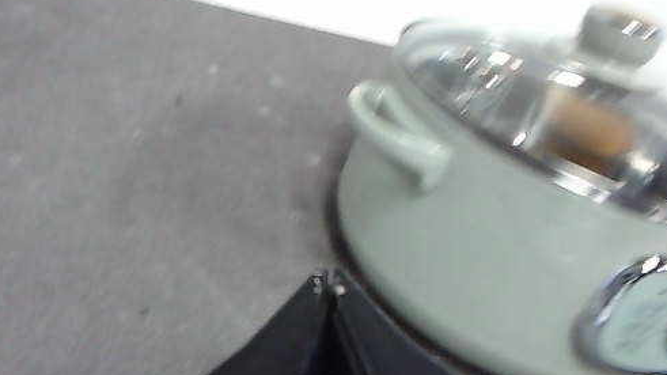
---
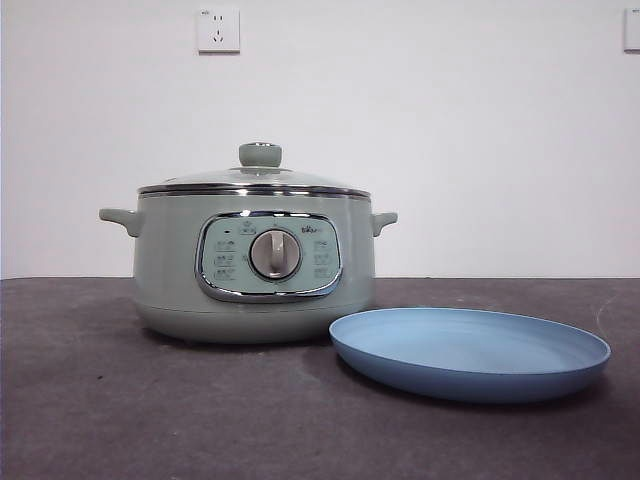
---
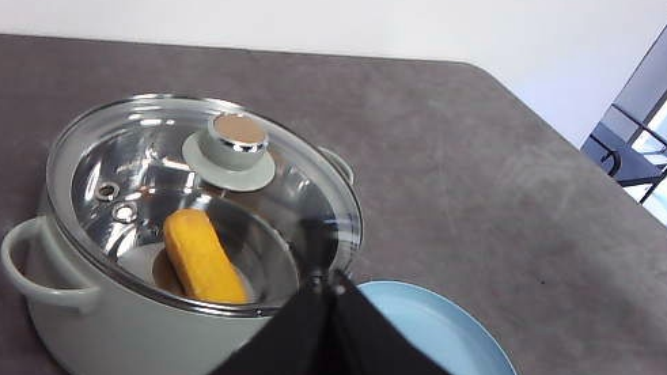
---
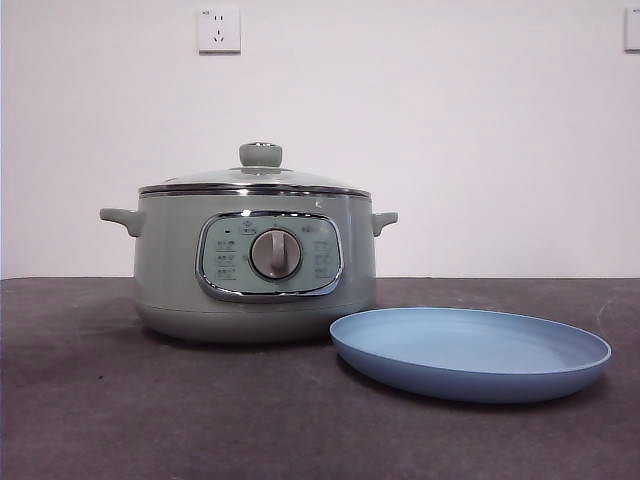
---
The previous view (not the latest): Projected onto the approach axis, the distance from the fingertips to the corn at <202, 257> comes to 0.314 m.
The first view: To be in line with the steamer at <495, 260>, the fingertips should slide 0.084 m right.
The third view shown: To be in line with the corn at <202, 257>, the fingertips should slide 0.098 m left.
